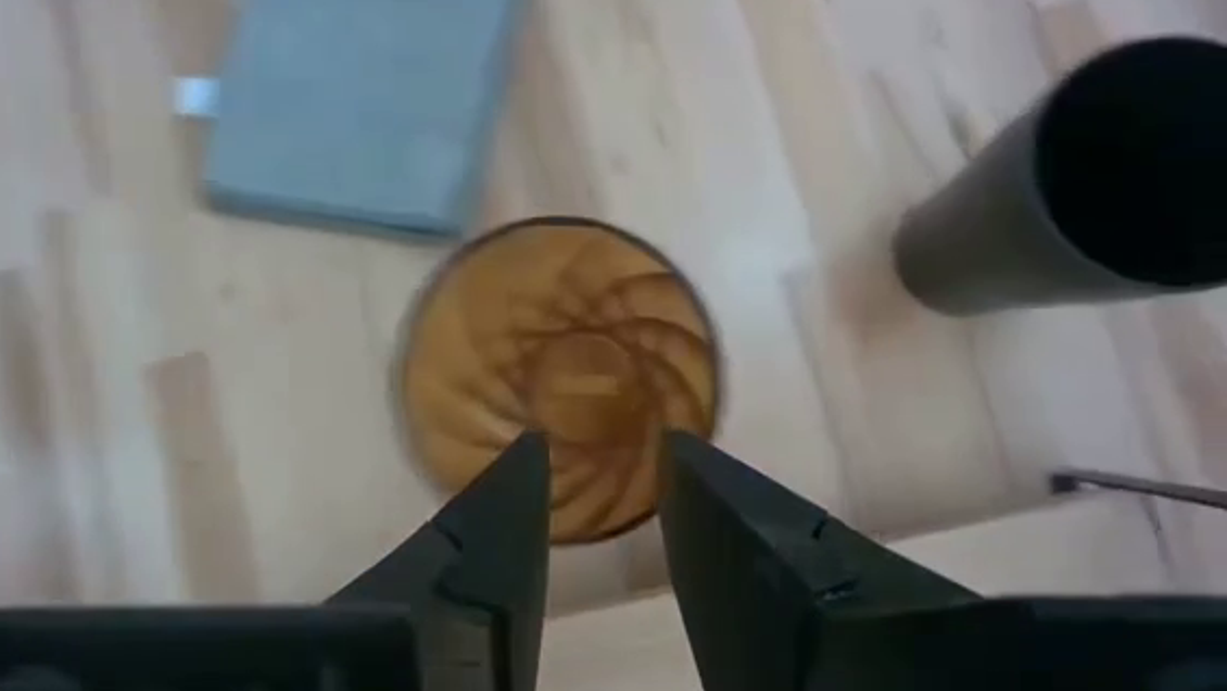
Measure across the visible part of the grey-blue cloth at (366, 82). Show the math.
Real size ≈ 15.0 cm
Opposite edges: (227, 60), (499, 104)
Apparent size = √((499 − 227)² + (104 − 60)²) = 276 px
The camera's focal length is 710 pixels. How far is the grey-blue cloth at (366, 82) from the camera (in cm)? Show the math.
Depth = focal length × real size / apparent size = 710 × 15.0 / 276 = 38.6 cm
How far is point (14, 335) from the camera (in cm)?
39.2
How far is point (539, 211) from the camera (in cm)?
36.0
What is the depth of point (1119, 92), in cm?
22.8
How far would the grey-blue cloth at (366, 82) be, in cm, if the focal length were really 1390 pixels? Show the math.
Depth = focal length × real size / apparent size = 1390 × 15.0 / 276 = 75.5 cm
